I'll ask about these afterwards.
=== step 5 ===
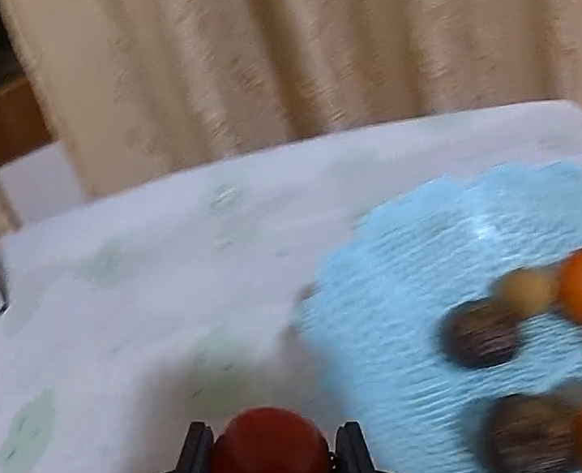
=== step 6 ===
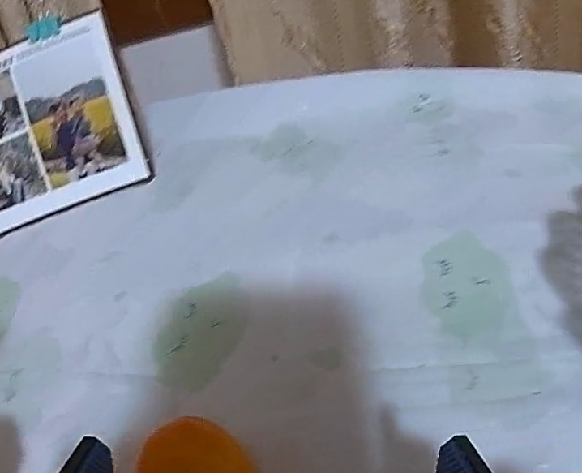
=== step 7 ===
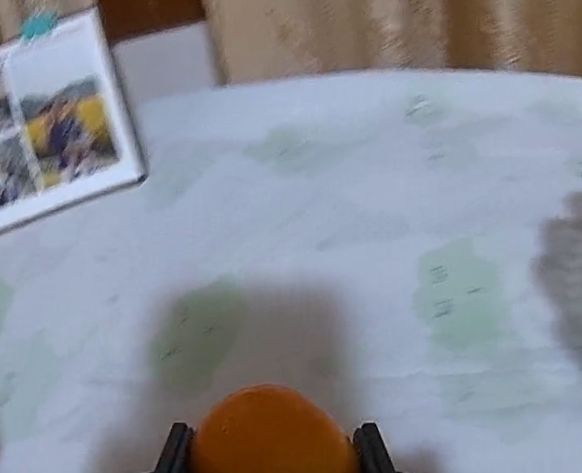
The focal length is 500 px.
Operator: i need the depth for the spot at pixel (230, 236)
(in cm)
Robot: ~28.6 cm
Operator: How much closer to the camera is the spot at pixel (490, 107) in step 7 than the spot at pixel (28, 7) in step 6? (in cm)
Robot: 18.4 cm
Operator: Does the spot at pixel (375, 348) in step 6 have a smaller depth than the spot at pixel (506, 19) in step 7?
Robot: yep
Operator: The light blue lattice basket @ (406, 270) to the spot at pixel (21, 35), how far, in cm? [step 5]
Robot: ~55.4 cm
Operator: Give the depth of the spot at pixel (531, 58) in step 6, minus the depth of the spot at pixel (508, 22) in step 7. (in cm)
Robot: 12.3 cm
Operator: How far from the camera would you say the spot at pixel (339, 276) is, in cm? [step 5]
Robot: ~22.3 cm
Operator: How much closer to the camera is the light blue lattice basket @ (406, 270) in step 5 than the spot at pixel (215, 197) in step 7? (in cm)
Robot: 7.5 cm
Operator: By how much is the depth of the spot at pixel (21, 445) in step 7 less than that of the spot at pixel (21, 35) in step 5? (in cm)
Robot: 34.3 cm
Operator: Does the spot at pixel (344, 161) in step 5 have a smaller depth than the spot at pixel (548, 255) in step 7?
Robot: nope
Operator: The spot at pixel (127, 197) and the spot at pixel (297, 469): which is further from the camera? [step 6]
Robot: the spot at pixel (127, 197)
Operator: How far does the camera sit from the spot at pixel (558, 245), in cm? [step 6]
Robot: ~23.0 cm
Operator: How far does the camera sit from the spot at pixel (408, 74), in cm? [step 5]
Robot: ~65.0 cm
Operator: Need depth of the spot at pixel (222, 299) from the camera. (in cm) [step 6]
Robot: ~24.1 cm
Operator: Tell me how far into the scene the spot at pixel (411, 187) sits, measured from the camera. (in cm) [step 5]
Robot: ~38.4 cm
